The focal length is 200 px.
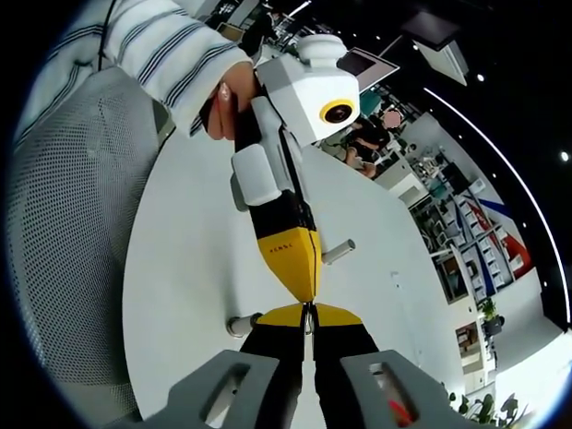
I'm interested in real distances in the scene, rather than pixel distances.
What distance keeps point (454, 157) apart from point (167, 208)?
6090mm

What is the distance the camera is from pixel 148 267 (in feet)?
0.573

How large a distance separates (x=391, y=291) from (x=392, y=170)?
131.42 inches

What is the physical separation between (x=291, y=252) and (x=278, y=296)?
17.7cm

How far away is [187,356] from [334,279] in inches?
10.59

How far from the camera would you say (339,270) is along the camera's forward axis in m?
0.353

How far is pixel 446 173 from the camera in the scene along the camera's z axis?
2.830 m

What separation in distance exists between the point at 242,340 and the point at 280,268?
15.1 centimetres

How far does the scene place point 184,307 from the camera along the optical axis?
6.90 inches

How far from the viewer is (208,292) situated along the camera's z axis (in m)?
0.202

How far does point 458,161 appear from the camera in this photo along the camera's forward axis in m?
3.623

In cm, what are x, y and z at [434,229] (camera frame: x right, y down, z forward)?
(358.9, 34.1, 374.4)

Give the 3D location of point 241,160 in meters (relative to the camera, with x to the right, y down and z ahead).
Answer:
(-0.024, -0.029, 0.100)

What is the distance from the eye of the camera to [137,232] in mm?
186

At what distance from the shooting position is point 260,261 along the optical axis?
0.885ft

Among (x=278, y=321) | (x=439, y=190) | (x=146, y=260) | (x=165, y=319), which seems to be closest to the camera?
(x=278, y=321)

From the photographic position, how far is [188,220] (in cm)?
23.9

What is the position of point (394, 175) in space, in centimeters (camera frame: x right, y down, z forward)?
(192.6, -70.8, 308.2)

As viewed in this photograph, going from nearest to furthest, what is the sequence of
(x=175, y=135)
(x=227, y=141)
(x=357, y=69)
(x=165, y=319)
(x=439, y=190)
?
(x=165, y=319) → (x=175, y=135) → (x=227, y=141) → (x=357, y=69) → (x=439, y=190)

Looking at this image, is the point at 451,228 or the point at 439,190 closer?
the point at 439,190

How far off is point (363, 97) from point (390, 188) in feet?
6.639

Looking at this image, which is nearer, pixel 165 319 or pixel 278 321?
pixel 278 321

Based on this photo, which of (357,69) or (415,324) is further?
(357,69)
